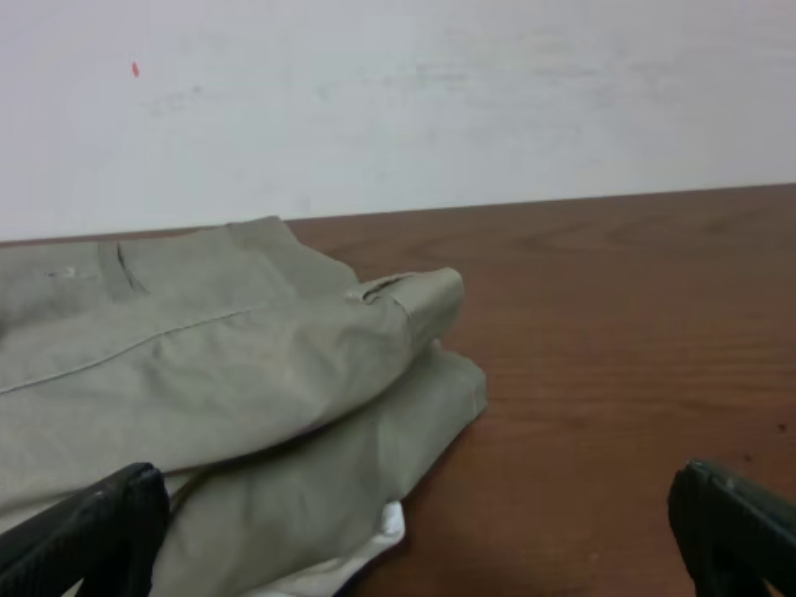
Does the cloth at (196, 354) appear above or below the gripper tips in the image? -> In the image, the cloth at (196, 354) is above the gripper tips.
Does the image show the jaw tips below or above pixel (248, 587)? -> In the image, the jaw tips are above pixel (248, 587).
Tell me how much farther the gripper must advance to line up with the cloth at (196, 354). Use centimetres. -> 8.6 centimetres from the fingertips.
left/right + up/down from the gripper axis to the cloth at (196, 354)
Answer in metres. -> Shift 0.076 metres to the left and 0.026 metres down.
